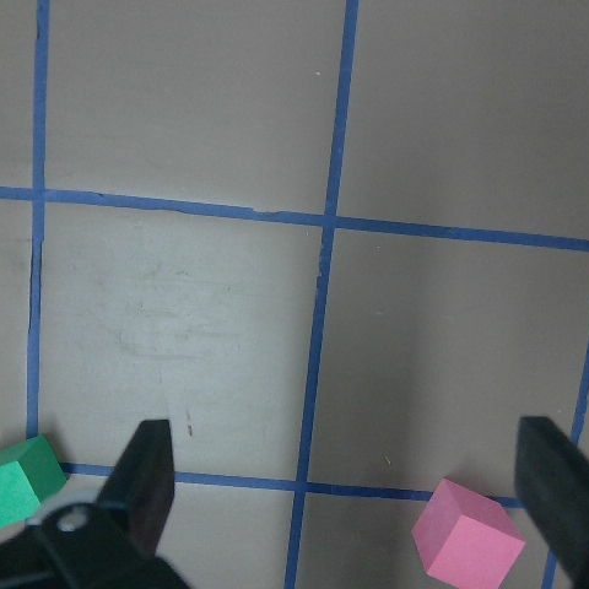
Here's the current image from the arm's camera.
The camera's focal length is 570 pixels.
how much further forward from the fingertips to the green cube at <20, 475>
(Unit: centimetres) A rough figure will do.
~26 cm
how much further forward from the fingertips to the pink cube at <468, 540>
(Unit: centimetres) A rough figure will do.
~27 cm
sideways move needed to align with the pink cube at <468, 540>, in centimetres? A rough figure will do.
12 cm to the right
The green cube at <20, 475>, relative to the gripper: left side or right side?
left
